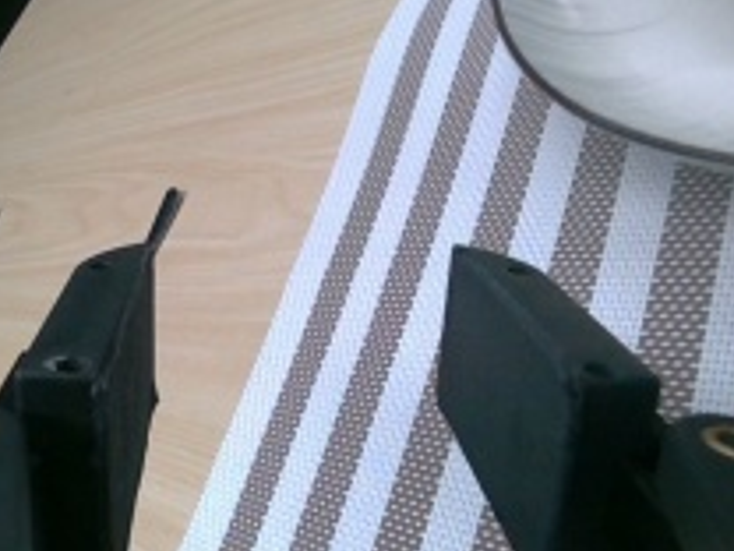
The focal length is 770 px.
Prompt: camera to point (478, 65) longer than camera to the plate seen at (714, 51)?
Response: Yes

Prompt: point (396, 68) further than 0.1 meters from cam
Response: Yes

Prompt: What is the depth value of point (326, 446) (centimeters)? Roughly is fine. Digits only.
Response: 19

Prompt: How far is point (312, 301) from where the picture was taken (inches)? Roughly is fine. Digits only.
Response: 9

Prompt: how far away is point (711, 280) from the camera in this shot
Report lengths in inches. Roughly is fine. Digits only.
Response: 6

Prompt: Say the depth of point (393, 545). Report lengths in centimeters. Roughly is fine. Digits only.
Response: 17

